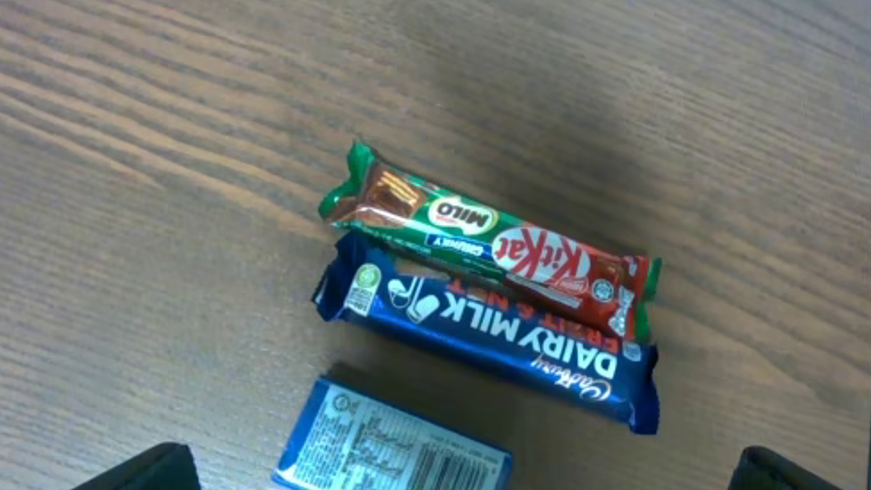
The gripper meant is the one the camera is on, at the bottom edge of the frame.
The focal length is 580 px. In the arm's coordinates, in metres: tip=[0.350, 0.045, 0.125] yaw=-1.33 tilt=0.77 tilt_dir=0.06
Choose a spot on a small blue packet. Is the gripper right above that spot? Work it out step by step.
Small blue packet: at (372, 460)
Going straight down, the gripper lands at: (397, 461)
Error right in the image ≈ -0.009 m
Error up in the image ≈ 0.000 m
Image right, in the arm's axes = (cos(yaw), sin(yaw)) = (cos(-1.33), sin(-1.33)) = (0.238, -0.971)
Image up, in the arm's axes = (-sin(yaw), cos(yaw)) = (0.971, 0.238)
Move = error right × image right + error up × image up = -0.009 × (0.238, -0.971) + 0.000 × (0.971, 0.238) = (-0.002, 0.009) m
Target = tip + move = (0.350, 0.045) + (-0.002, 0.009) = (0.348, 0.054) m
Distance to move = √((-0.002)² + 0.009²) = 0.009 m
Lined up (within 0.02 m)? 0.009 < 0.02, so yes
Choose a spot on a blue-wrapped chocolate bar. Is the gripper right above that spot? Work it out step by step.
Blue-wrapped chocolate bar: at (385, 292)
Going straight down, the gripper lands at: (397, 461)
Error right in the image ≈ -0.008 m
Error up in the image ≈ 0.062 m
Image right, in the arm's axes = (cos(yaw), sin(yaw)) = (cos(-1.33), sin(-1.33)) = (0.238, -0.971)
Image up, in the arm's axes = (-sin(yaw), cos(yaw)) = (0.971, 0.238)
Move = error right × image right + error up × image up = -0.008 × (0.238, -0.971) + 0.062 × (0.971, 0.238) = (0.058, 0.023) m
Target = tip + move = (0.350, 0.045) + (0.058, 0.023) = (0.408, 0.068) m
Distance to move = √(0.058² + 0.023²) = 0.062 m
Lined up (within 0.02 m)? 0.062 ≥ 0.02, so no
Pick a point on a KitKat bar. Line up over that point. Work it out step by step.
KitKat bar: at (594, 287)
Going straight down, the gripper lands at: (397, 461)
Error right in the image ≈ 0.075 m
Error up in the image ≈ 0.068 m
Image right, in the arm's axes = (cos(yaw), sin(yaw)) = (cos(-1.33), sin(-1.33)) = (0.238, -0.971)
Image up, in the arm's axes = (-sin(yaw), cos(yaw)) = (0.971, 0.238)
Move = error right × image right + error up × image up = 0.075 × (0.238, -0.971) + 0.068 × (0.971, 0.238) = (0.084, -0.057) m
Target = tip + move = (0.350, 0.045) + (0.084, -0.057) = (0.434, -0.012) m
Distance to move = √(0.084² + (-0.057)²) = 0.102 m
Lined up before the move (within 0.02 m)? 0.102 ≥ 0.02, so no
